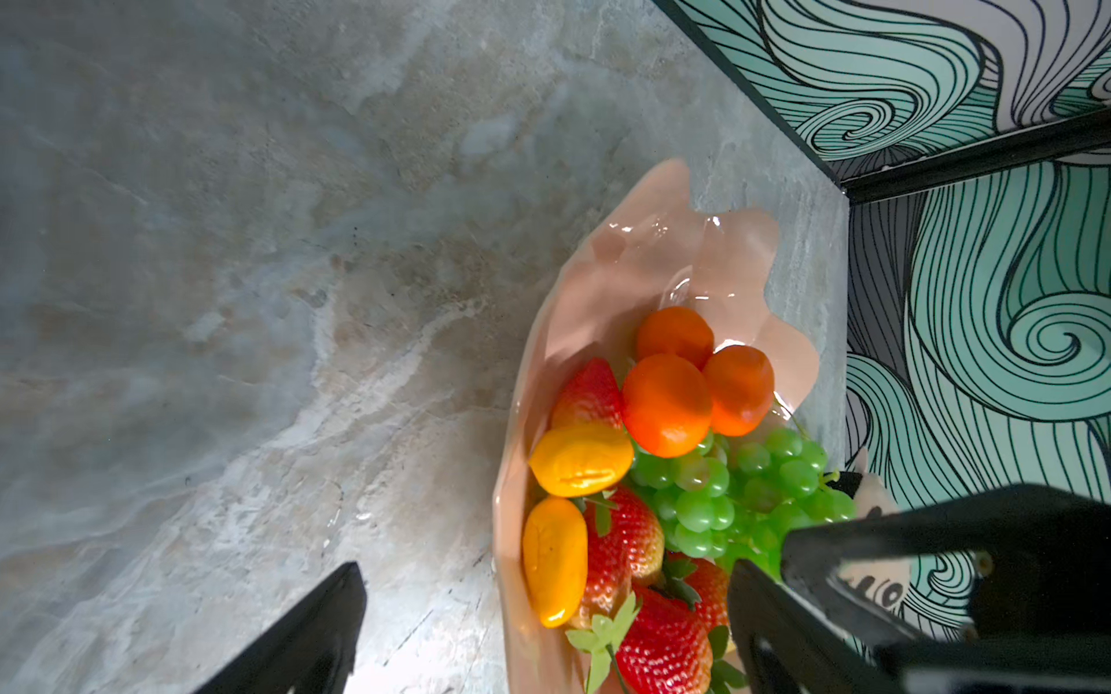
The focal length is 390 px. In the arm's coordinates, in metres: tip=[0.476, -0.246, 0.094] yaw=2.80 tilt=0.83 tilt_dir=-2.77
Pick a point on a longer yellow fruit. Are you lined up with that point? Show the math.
Longer yellow fruit: pixel (553, 541)
Spot straight below the gripper: (420, 494)
Error right in the image ~ 0.028 m
Error up in the image ~ -0.009 m
Image right, in the arm's axes = (cos(yaw), sin(yaw)) = (cos(2.80), sin(2.80)) = (-0.942, 0.335)
Image up, in the arm's axes = (-sin(yaw), cos(yaw)) = (-0.335, -0.942)
Move = error right * image right + error up * image up = 0.028 * (-0.942, 0.335) + (-0.009) * (-0.335, -0.942) = (-0.023, 0.018) m
Target = tip + move = (0.476, -0.246) + (-0.023, 0.018) = (0.453, -0.228) m
Length of the move = sqrt((-0.023)**2 + 0.018**2) = 0.029 m
Lined up (within 0.02 m)? 0.029 >= 0.02, so no
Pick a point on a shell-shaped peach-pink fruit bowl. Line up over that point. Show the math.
Shell-shaped peach-pink fruit bowl: pixel (661, 256)
Spot straight below the gripper: (420, 494)
Error right in the image ~ 0.107 m
Error up in the image ~ 0.101 m
Image right, in the arm's axes = (cos(yaw), sin(yaw)) = (cos(2.80), sin(2.80)) = (-0.942, 0.335)
Image up, in the arm's axes = (-sin(yaw), cos(yaw)) = (-0.335, -0.942)
Move = error right * image right + error up * image up = 0.107 * (-0.942, 0.335) + 0.101 * (-0.335, -0.942) = (-0.135, -0.059) m
Target = tip + move = (0.476, -0.246) + (-0.135, -0.059) = (0.341, -0.305) m
Length of the move = sqrt((-0.135)**2 + (-0.059)**2) = 0.147 m
Lined up already (within 0.02 m)? 0.147 >= 0.02, so no
